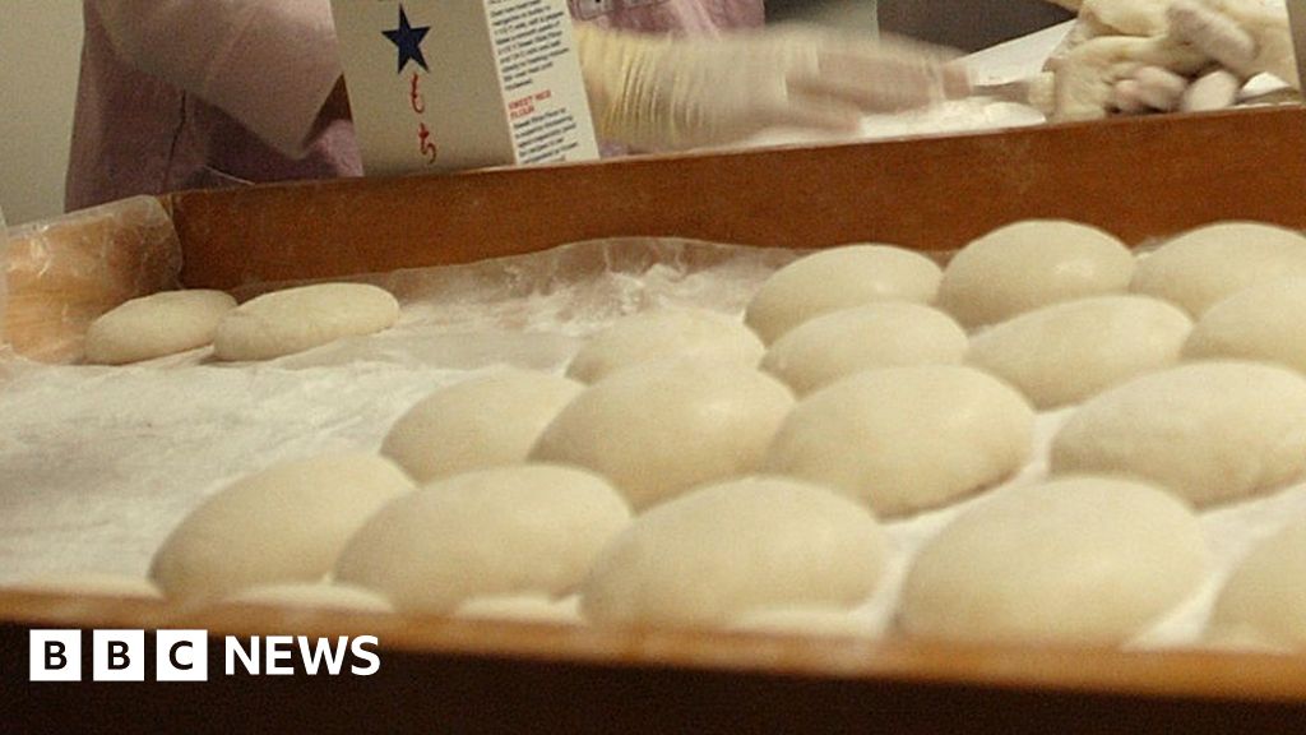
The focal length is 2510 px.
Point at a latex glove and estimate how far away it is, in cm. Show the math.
Location: (753, 83)
Opposite edges: (588, 87), (964, 74)
Size in the image = sqrt((964 - 588)^2 + (87 - 74)^2) = 376 px
Physical size: about 21.0 cm
Depth = focal length * physical size / size in the image = 2510 * 21.0 / 376 = 140.2 cm
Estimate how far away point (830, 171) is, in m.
1.227
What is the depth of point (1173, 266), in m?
1.042
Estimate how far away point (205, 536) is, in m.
0.888
